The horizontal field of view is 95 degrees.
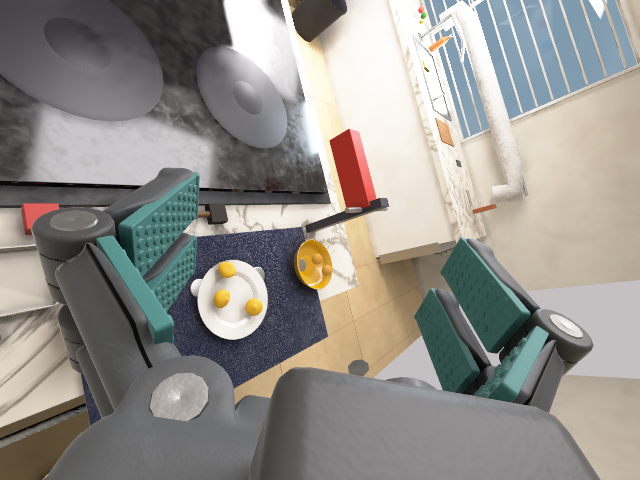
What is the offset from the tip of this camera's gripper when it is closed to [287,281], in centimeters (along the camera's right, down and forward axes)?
(-11.1, 13.5, 86.7)

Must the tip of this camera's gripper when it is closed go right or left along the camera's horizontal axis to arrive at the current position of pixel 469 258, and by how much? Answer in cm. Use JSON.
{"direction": "right", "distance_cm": 6.0}

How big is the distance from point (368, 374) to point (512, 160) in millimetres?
2476

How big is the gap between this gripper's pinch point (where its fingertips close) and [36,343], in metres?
0.69

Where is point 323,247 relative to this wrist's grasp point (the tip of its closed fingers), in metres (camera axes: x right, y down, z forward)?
(0.012, 0.022, 0.972)

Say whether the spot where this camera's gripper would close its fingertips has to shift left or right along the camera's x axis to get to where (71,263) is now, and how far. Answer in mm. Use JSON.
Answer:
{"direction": "left", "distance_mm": 58}

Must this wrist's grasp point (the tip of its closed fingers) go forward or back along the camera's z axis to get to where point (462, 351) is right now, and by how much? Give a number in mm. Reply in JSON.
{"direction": "back", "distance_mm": 23}

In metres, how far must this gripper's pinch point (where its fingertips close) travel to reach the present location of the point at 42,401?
0.70

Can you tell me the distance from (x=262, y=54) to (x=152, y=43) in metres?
0.44

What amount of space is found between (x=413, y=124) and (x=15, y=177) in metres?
2.84

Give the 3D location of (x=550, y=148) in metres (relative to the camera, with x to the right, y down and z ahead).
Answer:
(2.212, -0.878, 2.828)

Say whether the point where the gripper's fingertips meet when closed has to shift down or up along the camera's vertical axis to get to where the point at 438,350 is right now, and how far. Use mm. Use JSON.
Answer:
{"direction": "down", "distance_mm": 41}

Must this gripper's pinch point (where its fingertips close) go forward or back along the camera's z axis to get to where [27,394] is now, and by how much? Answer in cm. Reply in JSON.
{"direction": "forward", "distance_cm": 38.5}

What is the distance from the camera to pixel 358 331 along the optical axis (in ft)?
8.87

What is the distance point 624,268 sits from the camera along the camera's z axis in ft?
8.48

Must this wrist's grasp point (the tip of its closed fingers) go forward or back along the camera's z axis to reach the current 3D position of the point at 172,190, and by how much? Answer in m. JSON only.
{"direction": "back", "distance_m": 0.036}

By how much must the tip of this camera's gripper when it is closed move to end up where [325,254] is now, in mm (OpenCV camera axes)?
(20, 49, 984)

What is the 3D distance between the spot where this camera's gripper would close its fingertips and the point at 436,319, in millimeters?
60

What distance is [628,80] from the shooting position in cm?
245.8

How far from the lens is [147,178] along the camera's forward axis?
0.72 metres
